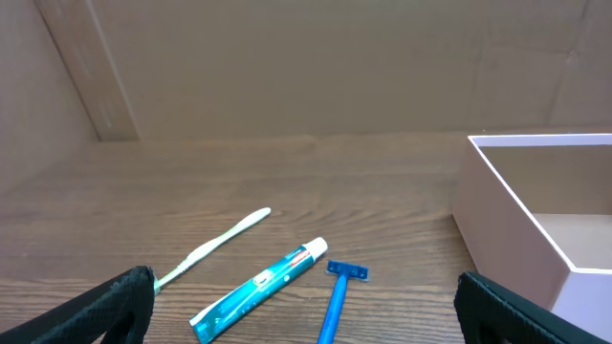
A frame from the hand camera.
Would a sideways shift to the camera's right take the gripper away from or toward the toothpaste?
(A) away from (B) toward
(A) away from

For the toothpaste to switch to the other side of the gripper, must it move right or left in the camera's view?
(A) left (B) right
(B) right

